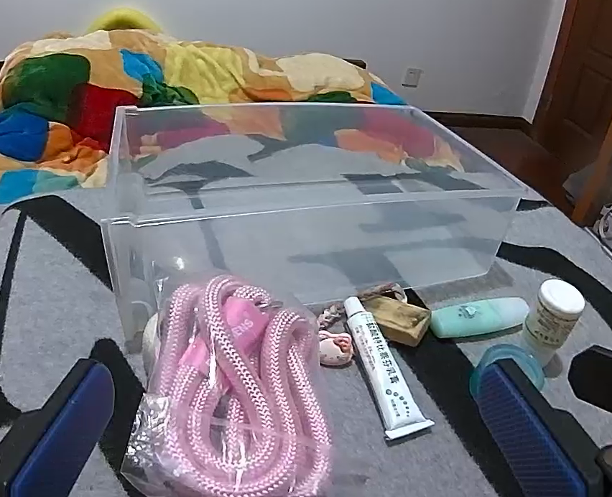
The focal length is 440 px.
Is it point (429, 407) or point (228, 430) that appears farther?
point (429, 407)

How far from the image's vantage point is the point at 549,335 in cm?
21.5

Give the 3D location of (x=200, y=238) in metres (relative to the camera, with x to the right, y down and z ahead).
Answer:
(-0.049, -0.005, 0.202)

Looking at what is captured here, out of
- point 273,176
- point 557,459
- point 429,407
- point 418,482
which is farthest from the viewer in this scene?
point 273,176

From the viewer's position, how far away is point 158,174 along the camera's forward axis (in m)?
0.336

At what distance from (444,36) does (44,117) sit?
189.6 cm

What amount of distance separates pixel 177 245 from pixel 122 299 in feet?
0.140

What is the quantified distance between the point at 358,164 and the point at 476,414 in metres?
0.254

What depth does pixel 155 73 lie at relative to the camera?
764 millimetres

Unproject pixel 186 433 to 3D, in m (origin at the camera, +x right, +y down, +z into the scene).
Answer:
(-0.043, 0.067, 0.145)

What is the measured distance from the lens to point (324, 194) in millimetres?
375

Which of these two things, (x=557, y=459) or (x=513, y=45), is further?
(x=513, y=45)

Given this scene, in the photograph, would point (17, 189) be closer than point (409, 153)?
No

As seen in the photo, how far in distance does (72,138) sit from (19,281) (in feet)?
1.567

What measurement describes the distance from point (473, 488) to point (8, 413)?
0.729 ft

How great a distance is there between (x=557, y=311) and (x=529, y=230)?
0.174 m

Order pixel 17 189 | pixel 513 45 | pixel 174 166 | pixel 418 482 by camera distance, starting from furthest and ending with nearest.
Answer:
pixel 513 45 → pixel 17 189 → pixel 174 166 → pixel 418 482

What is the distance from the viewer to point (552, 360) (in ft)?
0.779

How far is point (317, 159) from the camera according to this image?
14.89 inches

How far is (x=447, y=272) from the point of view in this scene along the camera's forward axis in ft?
0.934

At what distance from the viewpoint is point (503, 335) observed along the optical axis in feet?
0.833

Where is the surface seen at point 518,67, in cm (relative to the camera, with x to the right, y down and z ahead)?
(122.2, -102.2, 215.8)

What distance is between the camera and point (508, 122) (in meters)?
2.365
